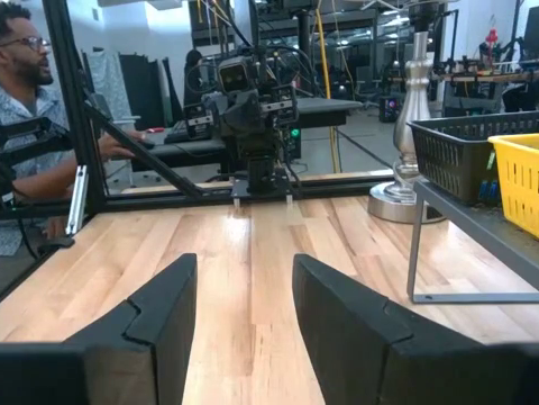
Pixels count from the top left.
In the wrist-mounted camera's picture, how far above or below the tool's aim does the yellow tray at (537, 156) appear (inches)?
Up 0.4 inches.
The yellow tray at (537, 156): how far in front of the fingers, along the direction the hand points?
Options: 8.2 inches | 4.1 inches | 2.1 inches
4.1 inches
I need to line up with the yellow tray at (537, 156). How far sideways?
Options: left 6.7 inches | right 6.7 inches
right 6.7 inches
